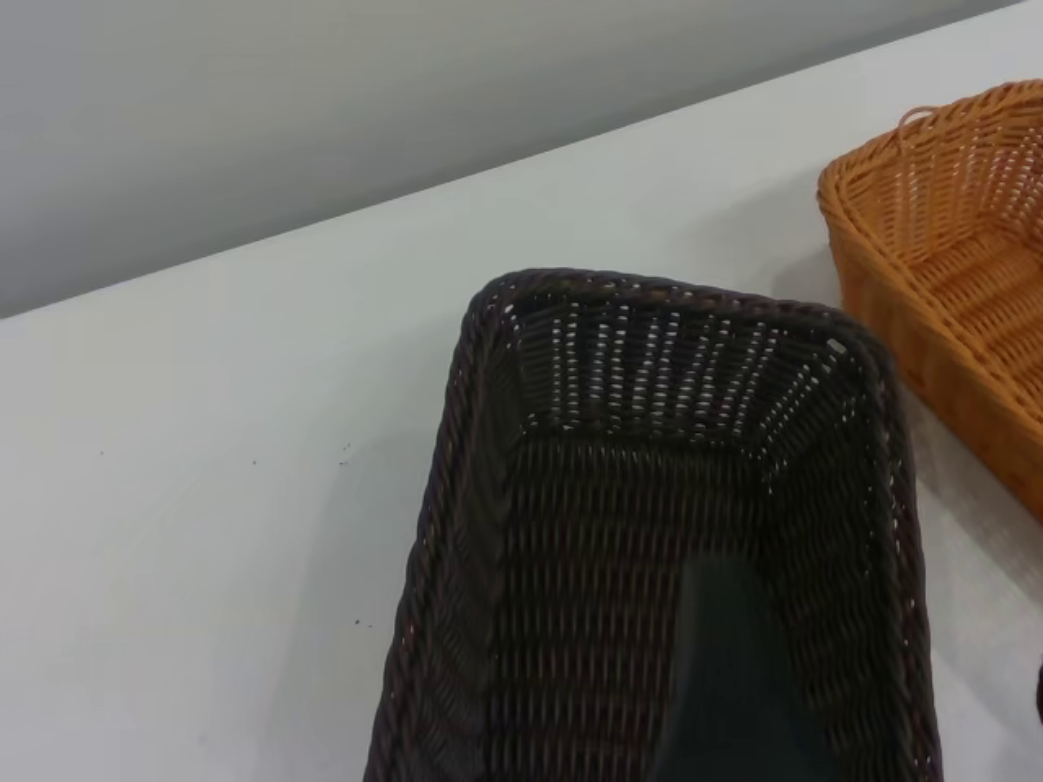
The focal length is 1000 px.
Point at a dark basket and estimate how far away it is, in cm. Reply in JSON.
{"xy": [636, 422], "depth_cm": 54.2}
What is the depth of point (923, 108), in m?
0.740
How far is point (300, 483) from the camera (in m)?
0.537
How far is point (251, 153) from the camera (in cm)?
69.2
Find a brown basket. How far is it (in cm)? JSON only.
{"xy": [932, 210], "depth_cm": 62.7}
